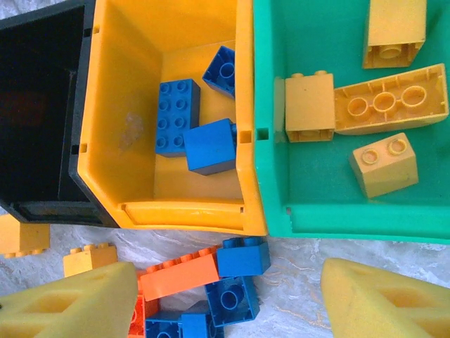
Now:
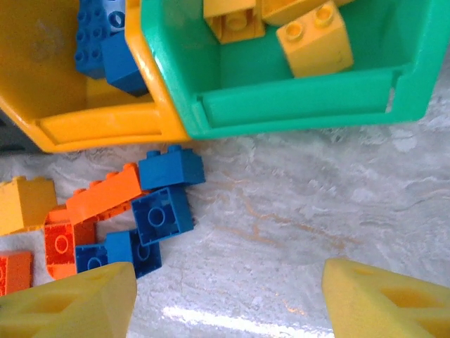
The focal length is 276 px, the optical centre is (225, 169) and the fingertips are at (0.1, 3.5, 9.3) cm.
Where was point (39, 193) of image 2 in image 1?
[106, 260]
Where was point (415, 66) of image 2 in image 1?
out of view
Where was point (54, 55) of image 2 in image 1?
[135, 140]
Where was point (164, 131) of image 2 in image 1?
[247, 228]
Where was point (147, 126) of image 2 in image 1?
[229, 221]
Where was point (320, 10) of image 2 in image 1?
[396, 143]
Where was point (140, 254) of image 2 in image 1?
[211, 332]
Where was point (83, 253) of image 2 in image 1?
[152, 326]
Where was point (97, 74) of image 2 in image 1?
[170, 155]
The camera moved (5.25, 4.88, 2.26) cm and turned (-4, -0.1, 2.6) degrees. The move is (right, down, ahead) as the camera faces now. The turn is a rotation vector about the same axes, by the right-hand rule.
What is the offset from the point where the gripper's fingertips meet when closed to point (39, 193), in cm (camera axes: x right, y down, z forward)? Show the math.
Match in image 1: (106, 260)
Lens distortion: small
Without the rotation = (106, 260) rotated by (4, 0.1, -2.6) degrees = (113, 244)
Parallax in x = 113 - 39 = 74 px
Pixels from centre = 113 - 225 = -112 px
Depth = (focal length * move right - pixels from centre * move ahead) / parallax = (276 * 5.25 - (-112) * 2.26) / 74 = (1449 - (-253.12)) / 74 = 1702.12 / 74 = 23.0 cm
Right of the camera ≈ -15.8 cm
Down from the camera ≈ 2.0 cm
Offset = (right, down, depth) - fingertips = (-15.8, 2.0, 23.0) - (0.1, 3.5, 9.3) = (-15.9, -1.5, 13.7) cm
Between the fingers? no
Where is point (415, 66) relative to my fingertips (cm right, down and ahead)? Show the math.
Match in image 1: out of view, so can't triangulate
Estimated depth ≈ 11.0 cm
Right of the camera ≈ 7.7 cm
Down from the camera ≈ -4.2 cm
Offset = (right, down, depth) - fingertips = (7.7, -4.2, 11.0) - (0.1, 3.5, 9.3) = (7.6, -7.7, 1.7) cm
Between the fingers? no
